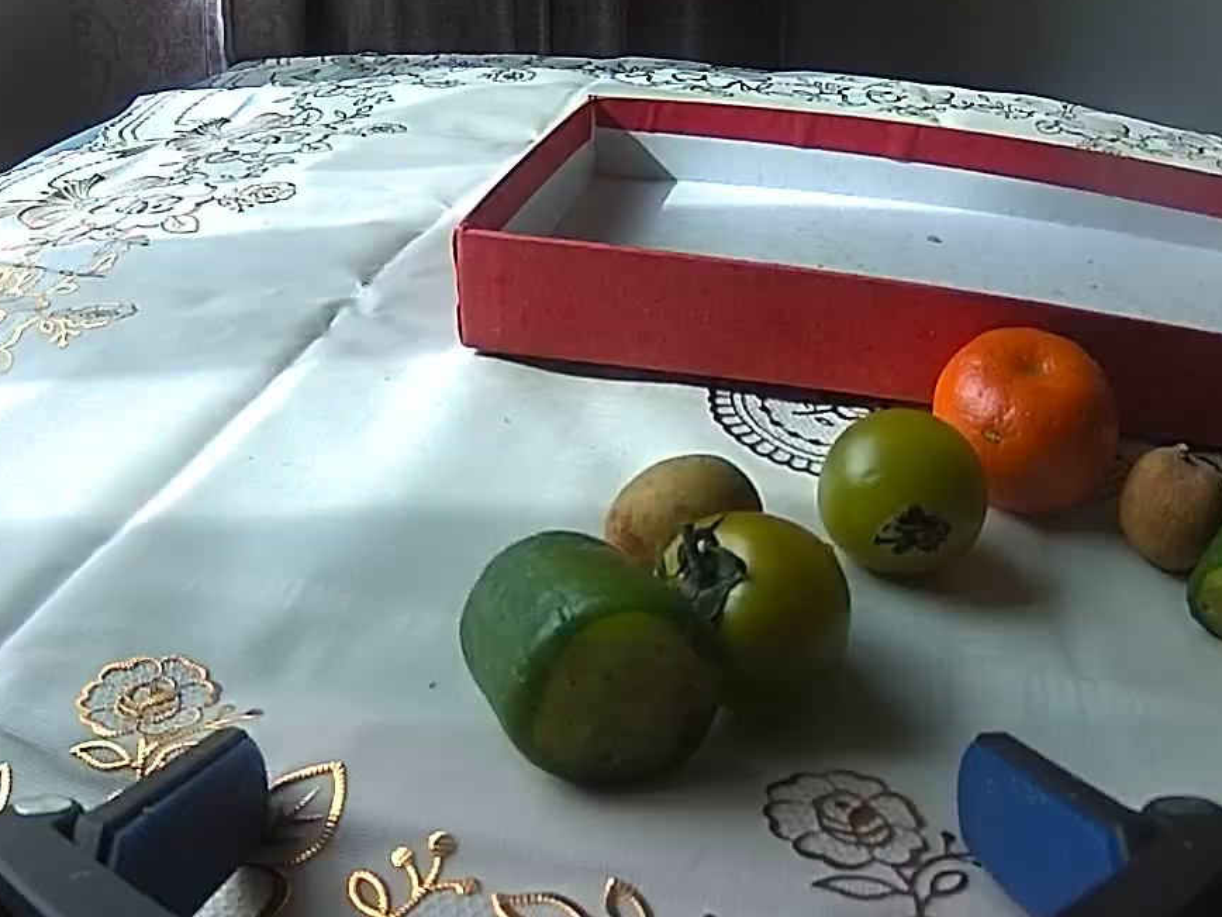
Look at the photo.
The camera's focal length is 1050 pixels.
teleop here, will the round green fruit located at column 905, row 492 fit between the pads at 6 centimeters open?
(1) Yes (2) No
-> (1)
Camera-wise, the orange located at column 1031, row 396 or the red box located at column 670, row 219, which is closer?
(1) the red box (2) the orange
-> (2)
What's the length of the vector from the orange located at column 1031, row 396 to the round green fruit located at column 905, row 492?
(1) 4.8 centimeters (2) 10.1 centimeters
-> (1)
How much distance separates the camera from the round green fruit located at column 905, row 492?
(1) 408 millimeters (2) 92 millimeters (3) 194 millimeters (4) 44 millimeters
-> (3)
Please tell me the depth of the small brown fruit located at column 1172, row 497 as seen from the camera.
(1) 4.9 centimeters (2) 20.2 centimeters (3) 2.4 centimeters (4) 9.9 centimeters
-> (2)
